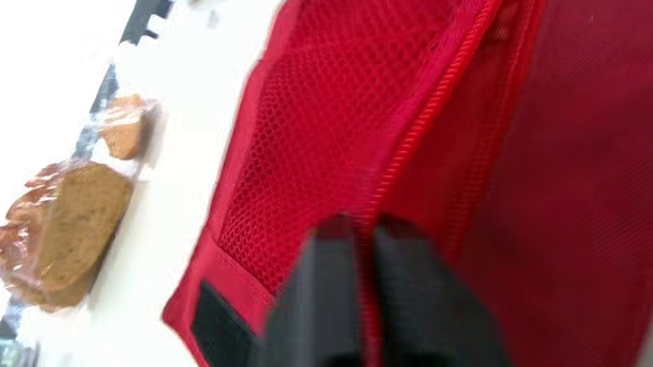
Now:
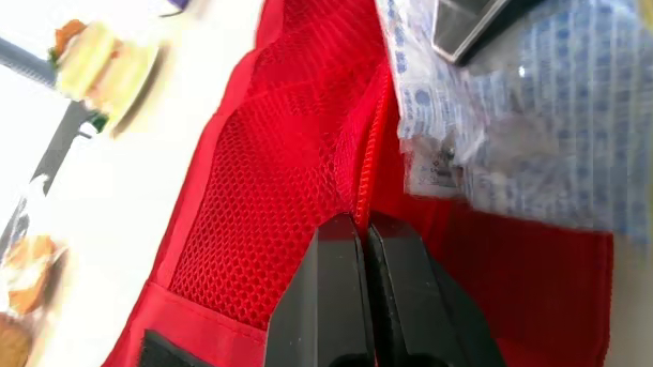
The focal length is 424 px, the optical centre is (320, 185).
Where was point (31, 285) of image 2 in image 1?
[128, 133]
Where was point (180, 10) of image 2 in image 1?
out of view
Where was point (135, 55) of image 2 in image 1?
out of view
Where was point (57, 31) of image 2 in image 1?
out of view
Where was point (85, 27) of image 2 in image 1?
out of view
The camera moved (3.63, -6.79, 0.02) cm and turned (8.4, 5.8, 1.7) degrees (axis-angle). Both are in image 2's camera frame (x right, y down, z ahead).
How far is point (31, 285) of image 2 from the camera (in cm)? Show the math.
Match in image 1: (128, 133)
Lens distortion: small
With the camera's turn undone = (128, 133) rotated by (-8.4, -5.8, -1.7) degrees = (74, 201)
Shift in y = 201 - 285 = -84 px
Pixels from centre = 201 - 185 = 16 px
Depth = (focal length * move down - pixels from centre * move ahead) / shift = (424 * (-6.79) - 16 * 0.02) / (-84) = (-2878.96 - 0.32) / (-84) = -2879.28 / (-84) = 34.3 cm
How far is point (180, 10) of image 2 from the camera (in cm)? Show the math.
Match in image 1: out of view, so can't triangulate
Depth by eye ≈ 43.4 cm
